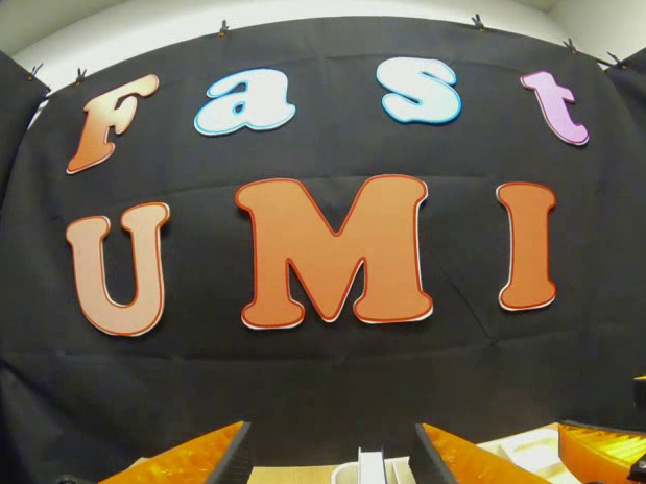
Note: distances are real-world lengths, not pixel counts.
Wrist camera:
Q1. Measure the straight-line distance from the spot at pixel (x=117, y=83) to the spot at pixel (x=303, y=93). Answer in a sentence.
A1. I'd say 0.597 m.

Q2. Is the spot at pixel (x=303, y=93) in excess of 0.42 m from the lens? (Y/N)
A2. Y.

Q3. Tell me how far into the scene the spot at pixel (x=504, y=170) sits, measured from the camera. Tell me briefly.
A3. About 0.648 m from the camera.

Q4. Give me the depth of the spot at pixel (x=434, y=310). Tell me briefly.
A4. Around 0.638 m.

